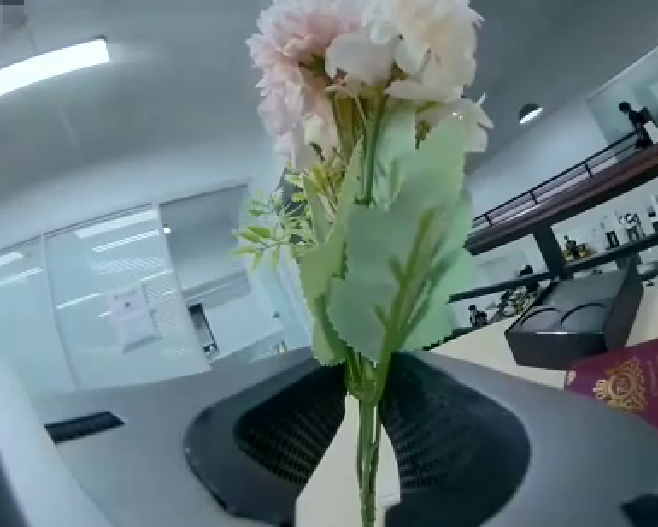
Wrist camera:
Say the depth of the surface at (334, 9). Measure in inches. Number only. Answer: 2.7
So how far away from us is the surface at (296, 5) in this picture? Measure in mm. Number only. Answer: 71
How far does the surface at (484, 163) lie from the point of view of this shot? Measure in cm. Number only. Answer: 493.4
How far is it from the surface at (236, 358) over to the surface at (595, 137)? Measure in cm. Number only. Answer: 692.2
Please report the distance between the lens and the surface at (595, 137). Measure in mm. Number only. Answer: 2862
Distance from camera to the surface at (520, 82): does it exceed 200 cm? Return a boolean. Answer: True
